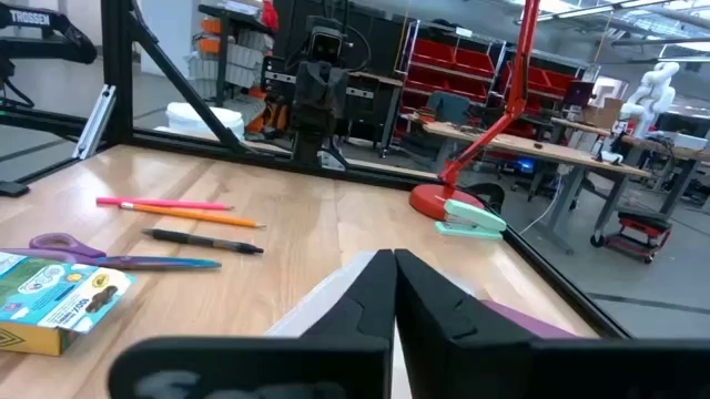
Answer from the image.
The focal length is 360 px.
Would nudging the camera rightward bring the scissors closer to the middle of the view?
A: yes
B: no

B

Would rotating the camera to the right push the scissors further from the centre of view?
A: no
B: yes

B

